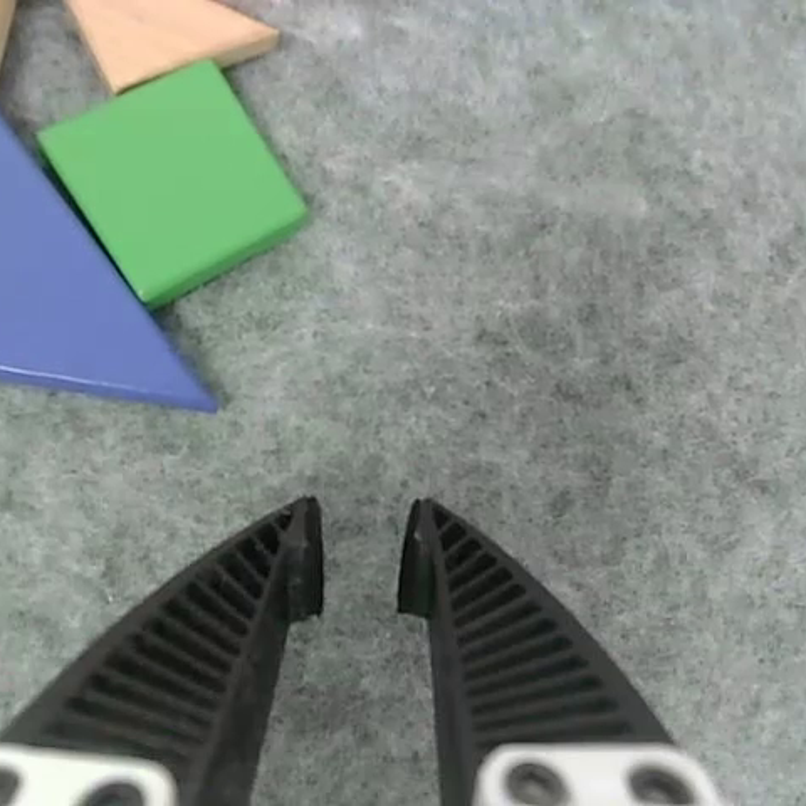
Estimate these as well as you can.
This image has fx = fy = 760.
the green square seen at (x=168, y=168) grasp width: 35 mm
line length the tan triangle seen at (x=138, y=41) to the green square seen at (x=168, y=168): 26 mm
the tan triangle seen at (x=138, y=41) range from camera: 141 mm
